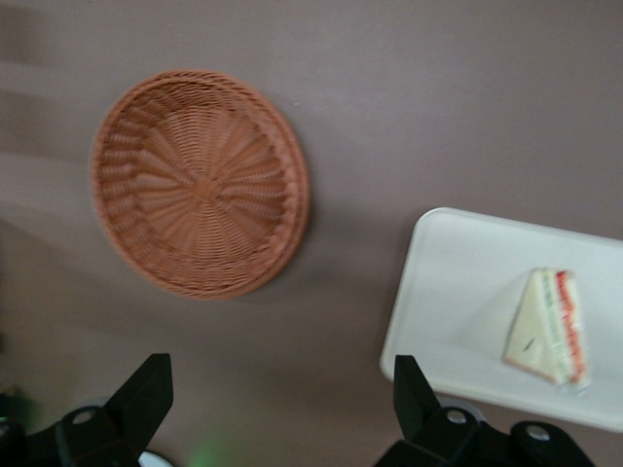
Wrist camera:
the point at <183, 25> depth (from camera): 0.486 m
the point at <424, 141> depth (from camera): 0.483 m
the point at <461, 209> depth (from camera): 0.497 m
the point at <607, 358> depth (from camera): 0.519 m
